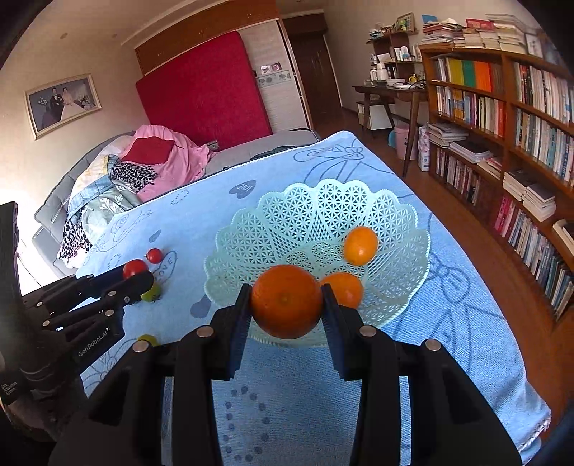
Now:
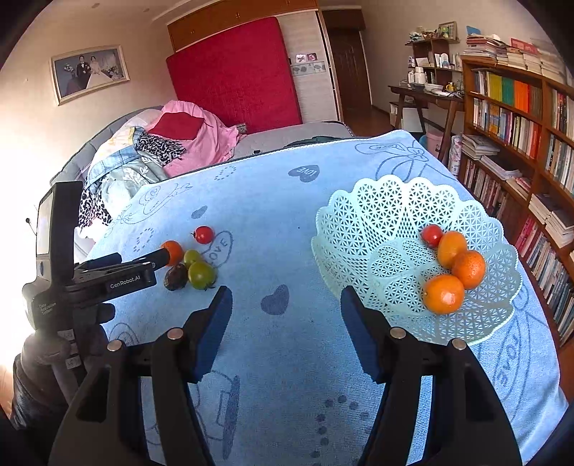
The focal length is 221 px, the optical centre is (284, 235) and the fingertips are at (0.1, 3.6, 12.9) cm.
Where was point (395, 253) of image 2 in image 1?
[303, 257]
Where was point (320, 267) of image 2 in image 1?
[212, 278]
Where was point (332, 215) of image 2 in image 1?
[235, 232]
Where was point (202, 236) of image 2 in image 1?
[152, 258]
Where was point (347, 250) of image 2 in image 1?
[252, 261]
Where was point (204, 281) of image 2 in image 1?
[151, 295]
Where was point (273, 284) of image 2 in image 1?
[202, 292]
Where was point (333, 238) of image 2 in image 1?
[236, 252]
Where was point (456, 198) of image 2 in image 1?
[367, 191]
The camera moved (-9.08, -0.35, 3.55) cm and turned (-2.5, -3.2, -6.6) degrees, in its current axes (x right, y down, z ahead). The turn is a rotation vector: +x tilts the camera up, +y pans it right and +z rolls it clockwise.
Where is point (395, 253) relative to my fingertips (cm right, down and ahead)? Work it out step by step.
In image 1: (303, 257)
Lens distortion: too large to triangulate
Estimated depth ≈ 22.6 cm
Right of the camera ≈ 12.6 cm
Down from the camera ≈ 2.0 cm
Offset = (right, down, depth) − fingertips = (12.6, 2.0, 22.6) − (0.1, 3.6, 12.9) = (12.5, -1.6, 9.7) cm
Is that point where the fingertips would close? no
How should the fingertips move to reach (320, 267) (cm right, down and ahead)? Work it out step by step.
In image 1: (212, 278)
Lens distortion: small
Corrected for the turn = (212, 278) rotated by (2.5, 3.2, 6.6) degrees = (222, 260)
Shift in x = 222 − 320 = -98 px
Pixels from centre = 222 − 284 = -62 px
Depth = (focal length × move right − pixels from centre × move ahead) ÷ shift = (221 × (-9.08) − (-62) × 3.55) ÷ (-98) = (-2006.68 − (-220.1)) ÷ (-98) = -1786.58 ÷ (-98) = 18.2 cm
Right of the camera = (x − centre x) × depth ÷ focal length = (320 − 284) × 18.2 ÷ 221 = 3.0 cm
Down from the camera = (y − centre y) × depth ÷ focal length = (267 − 235) × 18.2 ÷ 221 = 2.6 cm
Offset = (right, down, depth) − fingertips = (3.0, 2.6, 18.2) − (0.1, 3.6, 12.9) = (2.9, -1.0, 5.3) cm
Is that point where the fingertips would close? no
